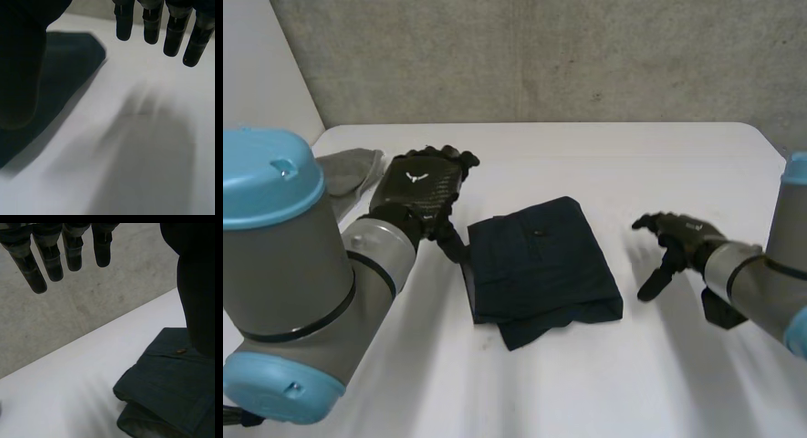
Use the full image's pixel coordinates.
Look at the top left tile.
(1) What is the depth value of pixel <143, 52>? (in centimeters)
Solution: 39.3cm
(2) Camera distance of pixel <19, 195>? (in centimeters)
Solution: 13.6cm
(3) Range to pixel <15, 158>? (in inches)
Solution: 6.3in
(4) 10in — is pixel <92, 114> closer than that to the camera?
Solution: Yes
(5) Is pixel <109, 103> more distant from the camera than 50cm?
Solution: No
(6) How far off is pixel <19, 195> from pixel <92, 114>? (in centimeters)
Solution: 10.7cm
